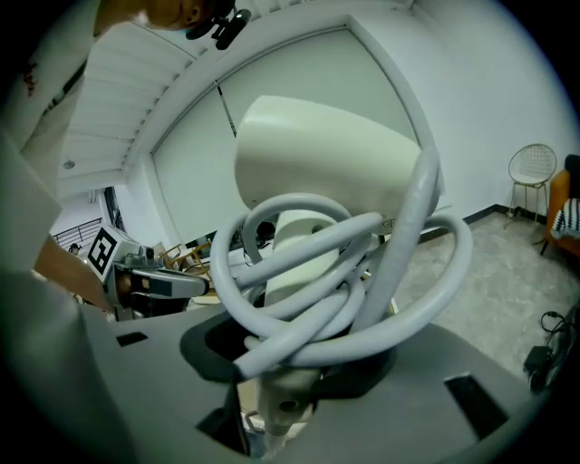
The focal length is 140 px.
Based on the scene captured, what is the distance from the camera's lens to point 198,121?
4.364ft

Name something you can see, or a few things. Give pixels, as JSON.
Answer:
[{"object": "dryer", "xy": [317, 172]}]

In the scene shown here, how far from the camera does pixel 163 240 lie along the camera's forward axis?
1.875 meters

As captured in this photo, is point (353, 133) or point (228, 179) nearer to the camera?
point (353, 133)

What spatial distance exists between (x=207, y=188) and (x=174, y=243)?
1.184 m

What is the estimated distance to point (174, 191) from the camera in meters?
1.750

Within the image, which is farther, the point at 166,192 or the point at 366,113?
the point at 166,192

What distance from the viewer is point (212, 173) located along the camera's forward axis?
149.8 centimetres

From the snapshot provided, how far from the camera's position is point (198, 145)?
142.8 centimetres

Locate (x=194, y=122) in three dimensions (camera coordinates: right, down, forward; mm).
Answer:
(-1228, -1400, 1343)

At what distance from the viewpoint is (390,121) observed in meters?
0.912

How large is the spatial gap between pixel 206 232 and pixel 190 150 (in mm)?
1153

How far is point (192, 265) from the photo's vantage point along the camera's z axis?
1.623 meters

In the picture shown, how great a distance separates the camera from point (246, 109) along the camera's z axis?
118.3cm

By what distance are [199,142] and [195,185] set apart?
0.563 meters

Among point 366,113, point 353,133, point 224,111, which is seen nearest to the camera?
point 353,133

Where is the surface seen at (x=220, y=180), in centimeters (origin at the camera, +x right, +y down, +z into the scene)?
(-79.4, -56.9, 150.4)
